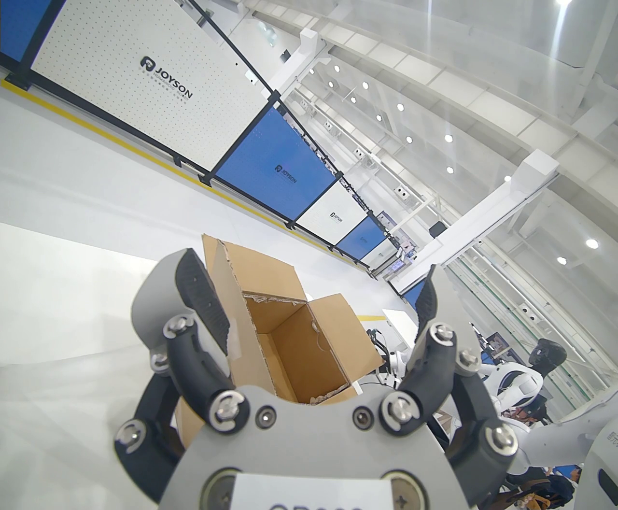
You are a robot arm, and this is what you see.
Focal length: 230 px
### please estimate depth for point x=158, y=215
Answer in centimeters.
159 centimeters

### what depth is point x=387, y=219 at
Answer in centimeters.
664 centimeters

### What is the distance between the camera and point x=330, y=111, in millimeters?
6802 millimeters

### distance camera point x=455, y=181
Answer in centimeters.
643 centimeters

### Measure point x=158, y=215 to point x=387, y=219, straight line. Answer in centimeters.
602 centimeters

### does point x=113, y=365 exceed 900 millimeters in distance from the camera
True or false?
False

